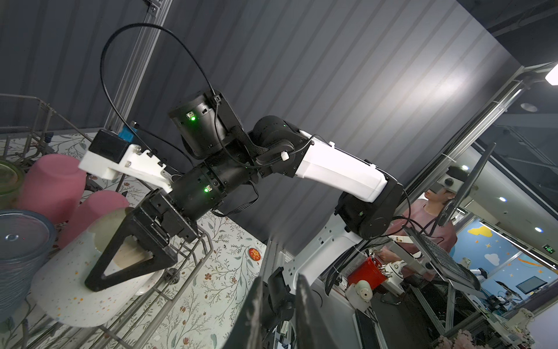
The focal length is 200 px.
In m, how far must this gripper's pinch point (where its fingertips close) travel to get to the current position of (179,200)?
0.188

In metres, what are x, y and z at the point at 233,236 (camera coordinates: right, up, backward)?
(-0.164, -0.204, -0.695)

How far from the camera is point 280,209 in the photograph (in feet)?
2.534

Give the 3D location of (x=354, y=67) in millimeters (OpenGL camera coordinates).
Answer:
(237, 314, -615)

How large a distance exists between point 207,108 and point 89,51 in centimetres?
60.5

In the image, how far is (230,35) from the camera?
2.068 ft

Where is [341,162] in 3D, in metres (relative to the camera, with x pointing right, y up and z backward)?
(0.098, 0.018, -0.310)

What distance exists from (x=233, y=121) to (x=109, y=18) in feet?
2.012

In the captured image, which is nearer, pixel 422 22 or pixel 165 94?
pixel 422 22

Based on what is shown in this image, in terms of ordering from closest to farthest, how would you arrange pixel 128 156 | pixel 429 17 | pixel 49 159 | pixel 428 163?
1. pixel 128 156
2. pixel 49 159
3. pixel 429 17
4. pixel 428 163

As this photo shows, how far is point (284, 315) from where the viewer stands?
0.453 meters

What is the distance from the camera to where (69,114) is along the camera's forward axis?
598 millimetres

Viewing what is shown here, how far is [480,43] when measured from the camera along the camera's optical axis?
56.4 cm

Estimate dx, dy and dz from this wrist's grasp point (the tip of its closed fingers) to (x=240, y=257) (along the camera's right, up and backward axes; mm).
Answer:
(-127, -201, -543)

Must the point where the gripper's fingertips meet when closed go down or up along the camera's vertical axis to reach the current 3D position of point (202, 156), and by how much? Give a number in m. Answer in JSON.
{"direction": "up", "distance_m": 0.072}

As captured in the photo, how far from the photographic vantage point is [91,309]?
0.650ft

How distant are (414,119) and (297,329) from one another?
74.2 centimetres

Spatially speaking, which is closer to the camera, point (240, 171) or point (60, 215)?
point (240, 171)

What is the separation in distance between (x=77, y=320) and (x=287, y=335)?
47.4cm

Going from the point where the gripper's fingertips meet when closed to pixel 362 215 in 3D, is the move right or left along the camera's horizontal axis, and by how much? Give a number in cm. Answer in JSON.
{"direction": "right", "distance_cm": 16.1}

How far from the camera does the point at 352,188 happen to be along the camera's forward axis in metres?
0.341

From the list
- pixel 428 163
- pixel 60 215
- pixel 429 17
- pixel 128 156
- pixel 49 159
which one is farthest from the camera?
pixel 428 163

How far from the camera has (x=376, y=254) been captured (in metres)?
0.946

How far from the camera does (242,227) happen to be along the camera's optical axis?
816 mm

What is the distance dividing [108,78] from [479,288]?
4.778 feet

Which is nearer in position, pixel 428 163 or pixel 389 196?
pixel 389 196

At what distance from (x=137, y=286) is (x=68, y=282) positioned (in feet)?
0.195
